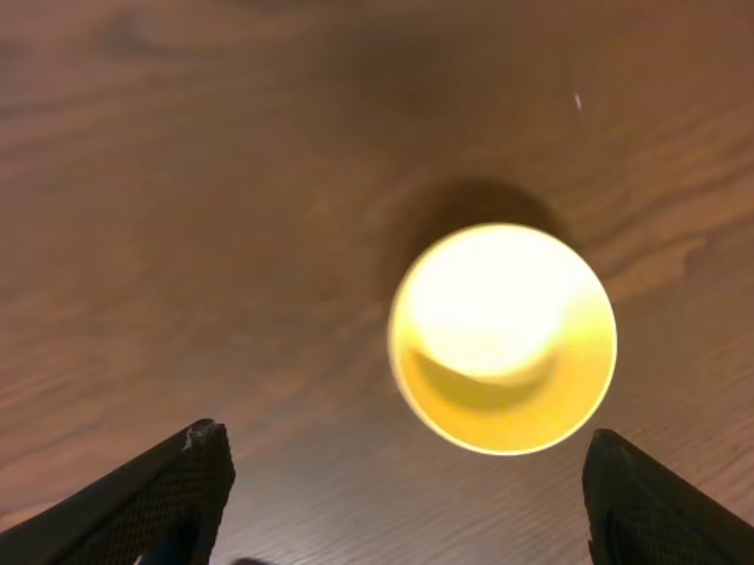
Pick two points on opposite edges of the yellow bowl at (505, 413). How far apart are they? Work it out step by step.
Physical size ≈ 12.1 cm
Edge pixels: (501, 225), (501, 454)
Apparent size = 454 - 225 = 229 px
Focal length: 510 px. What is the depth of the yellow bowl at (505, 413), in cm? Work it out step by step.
Distance = focal length × physical size / apparent size = 510 × 12.1 / 229 = 26.9 cm
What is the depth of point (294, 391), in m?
0.301
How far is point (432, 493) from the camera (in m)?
0.300
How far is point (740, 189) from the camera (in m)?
0.334
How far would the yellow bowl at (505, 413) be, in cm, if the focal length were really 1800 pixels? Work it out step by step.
Distance = focal length × physical size / apparent size = 1800 × 12.1 / 229 = 95.1 cm
